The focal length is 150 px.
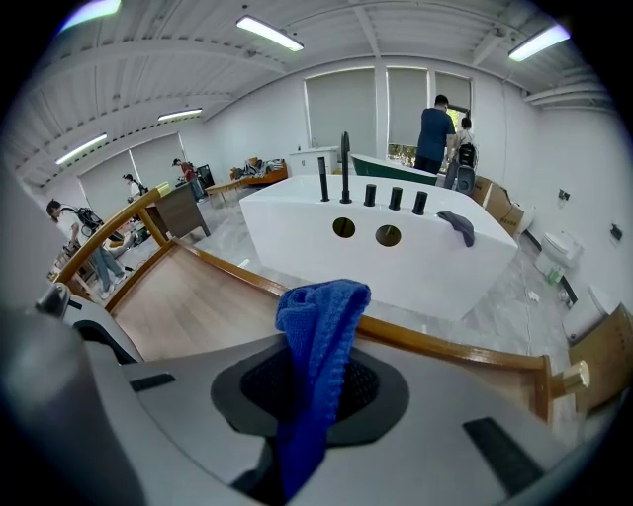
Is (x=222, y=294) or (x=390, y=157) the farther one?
(x=390, y=157)

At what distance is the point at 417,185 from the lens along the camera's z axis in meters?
0.889

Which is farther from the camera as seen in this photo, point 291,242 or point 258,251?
point 258,251

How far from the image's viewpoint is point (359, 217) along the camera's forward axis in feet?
2.050

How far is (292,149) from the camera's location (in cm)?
322.9

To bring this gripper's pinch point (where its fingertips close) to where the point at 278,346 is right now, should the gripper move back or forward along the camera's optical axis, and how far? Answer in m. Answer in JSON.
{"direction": "back", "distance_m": 0.024}

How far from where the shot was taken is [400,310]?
0.824m

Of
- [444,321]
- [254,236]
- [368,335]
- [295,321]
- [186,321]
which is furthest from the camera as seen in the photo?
[254,236]

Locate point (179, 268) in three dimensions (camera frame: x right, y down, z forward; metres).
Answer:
(-0.241, 0.011, 0.220)

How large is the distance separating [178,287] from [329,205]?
62.2 cm

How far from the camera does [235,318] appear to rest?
140 mm

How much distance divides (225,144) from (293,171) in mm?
2885

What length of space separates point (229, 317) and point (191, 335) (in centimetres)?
5.3

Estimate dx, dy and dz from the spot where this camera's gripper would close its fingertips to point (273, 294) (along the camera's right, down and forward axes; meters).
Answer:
(-0.032, -0.021, 0.040)

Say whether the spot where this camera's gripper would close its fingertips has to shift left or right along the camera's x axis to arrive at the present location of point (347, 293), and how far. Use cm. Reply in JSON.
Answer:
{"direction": "right", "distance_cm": 2.6}

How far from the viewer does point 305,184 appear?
4.247 feet

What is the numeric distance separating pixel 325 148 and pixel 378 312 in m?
3.258

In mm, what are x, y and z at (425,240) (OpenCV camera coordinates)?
(467, -88, 535)

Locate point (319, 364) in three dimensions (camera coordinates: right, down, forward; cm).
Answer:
(0.4, 5.2, 6.9)

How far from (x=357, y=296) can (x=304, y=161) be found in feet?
11.997

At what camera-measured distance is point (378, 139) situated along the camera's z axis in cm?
246.0

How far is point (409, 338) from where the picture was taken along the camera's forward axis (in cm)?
9.5

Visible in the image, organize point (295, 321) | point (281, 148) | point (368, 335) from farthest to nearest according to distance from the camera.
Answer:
point (281, 148)
point (368, 335)
point (295, 321)

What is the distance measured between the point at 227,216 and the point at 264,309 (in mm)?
2773

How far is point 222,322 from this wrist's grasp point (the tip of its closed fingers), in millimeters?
95

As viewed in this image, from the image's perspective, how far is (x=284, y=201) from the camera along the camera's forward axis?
2.476 ft

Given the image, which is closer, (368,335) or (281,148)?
(368,335)
